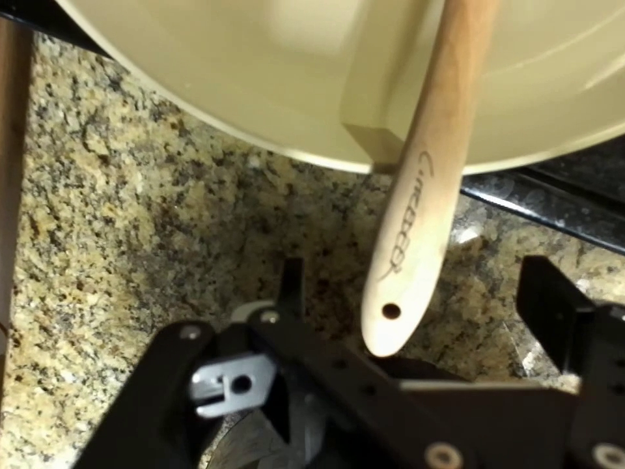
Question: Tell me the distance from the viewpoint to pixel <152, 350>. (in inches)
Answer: 4.2in

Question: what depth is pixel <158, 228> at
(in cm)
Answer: 32.1cm

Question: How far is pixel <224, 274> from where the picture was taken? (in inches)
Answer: 12.9in

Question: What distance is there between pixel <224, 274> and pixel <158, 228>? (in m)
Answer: 0.053m

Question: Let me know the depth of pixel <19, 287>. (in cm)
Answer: 35.9cm

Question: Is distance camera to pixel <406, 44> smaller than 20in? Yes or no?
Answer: yes

